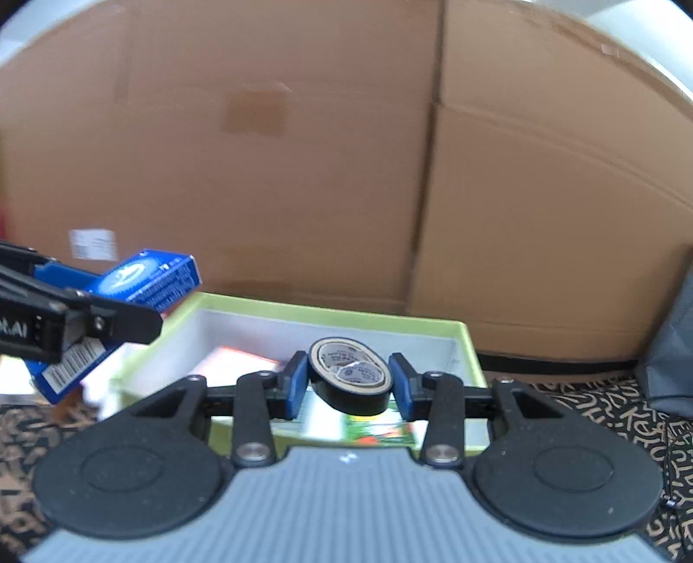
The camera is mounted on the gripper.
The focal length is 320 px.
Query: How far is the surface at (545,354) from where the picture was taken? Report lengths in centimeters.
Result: I'd estimate 35 centimeters.
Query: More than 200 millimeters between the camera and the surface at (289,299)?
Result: yes
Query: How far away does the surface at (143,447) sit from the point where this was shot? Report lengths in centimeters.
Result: It's roughly 5 centimeters from the lens.
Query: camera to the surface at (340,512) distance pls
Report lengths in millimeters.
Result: The camera is 41 millimeters from the surface at (340,512).
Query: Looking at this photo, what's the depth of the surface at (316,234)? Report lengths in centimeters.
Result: It's 31 centimeters away.
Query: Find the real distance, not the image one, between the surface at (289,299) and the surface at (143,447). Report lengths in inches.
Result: Approximately 11 inches.
